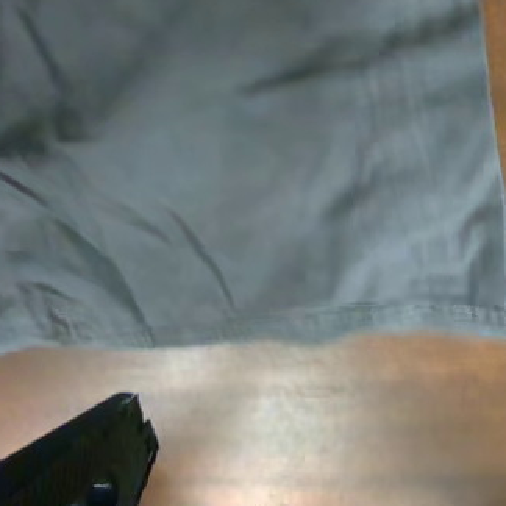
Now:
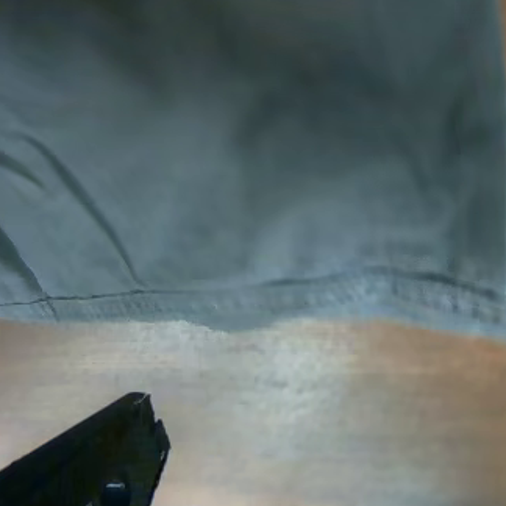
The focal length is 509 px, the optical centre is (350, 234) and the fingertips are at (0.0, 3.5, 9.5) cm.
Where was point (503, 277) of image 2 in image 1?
[504, 295]
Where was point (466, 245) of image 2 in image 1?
[480, 277]
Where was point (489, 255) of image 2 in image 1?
[495, 282]
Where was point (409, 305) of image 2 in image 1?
[443, 317]
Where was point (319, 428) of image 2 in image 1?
[367, 424]
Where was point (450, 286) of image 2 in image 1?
[470, 303]
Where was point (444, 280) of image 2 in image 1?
[466, 300]
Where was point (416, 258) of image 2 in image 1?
[447, 286]
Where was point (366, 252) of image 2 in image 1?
[414, 283]
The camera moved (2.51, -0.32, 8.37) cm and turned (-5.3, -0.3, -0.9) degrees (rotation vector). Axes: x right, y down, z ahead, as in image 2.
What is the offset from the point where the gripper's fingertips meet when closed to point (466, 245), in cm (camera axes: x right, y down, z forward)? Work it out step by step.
Match in image 1: (480, 277)
Lens distortion: small, but the parallax is too slight for a reliable depth
Depth ≈ 15.4 cm
Right of the camera = (x - centre x) · depth / focal length = (466 - 350) · 15.4 / 509 = 3.5 cm
Down from the camera = (y - centre y) · depth / focal length = (245 - 234) · 15.4 / 509 = 0.3 cm
From the fingertips = (right, down, depth) - fingertips = (3.5, 0.3, 15.4) - (0.0, 3.5, 9.5) = (3.5, -3.2, 5.9) cm
Between the fingers? no
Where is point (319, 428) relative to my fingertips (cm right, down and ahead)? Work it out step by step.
Match in image 1: (367, 424)
Lens distortion: small
With the camera's turn undone = (367, 424) rotated by (5.3, 0.3, 0.9) degrees = (367, 372)
Shift in y = 372 - 428 = -56 px
Pixels from centre = 372 - 234 = 138 px
Depth = (focal length · move down - pixels from centre · move ahead) / shift = (509 · (-0.32) - 138 · 8.37) / (-56) = (-162.88 - 1155.06) / (-56) = -1317.94 / (-56) = 23.5 cm
Right of the camera = (x - centre x) · depth / focal length = (319 - 350) · 23.5 / 509 = -1.4 cm
Down from the camera = (y - centre y) · depth / focal length = (428 - 234) · 23.5 / 509 = 9.0 cm
From the fingertips = (right, down, depth) - fingertips = (-1.4, 9.0, 23.5) - (0.0, 3.5, 9.5) = (-1.4, 5.5, 14.0) cm
Between the fingers? no
